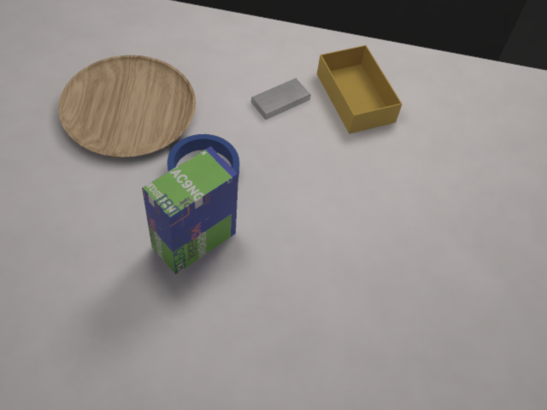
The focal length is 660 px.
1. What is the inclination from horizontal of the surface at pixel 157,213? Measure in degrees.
90
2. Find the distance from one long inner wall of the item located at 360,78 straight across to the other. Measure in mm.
70
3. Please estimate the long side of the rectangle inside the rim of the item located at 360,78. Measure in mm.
117
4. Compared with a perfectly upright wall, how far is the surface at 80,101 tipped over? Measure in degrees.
75
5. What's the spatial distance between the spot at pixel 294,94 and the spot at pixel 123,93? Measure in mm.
241
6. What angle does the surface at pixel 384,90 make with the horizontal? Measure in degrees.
90
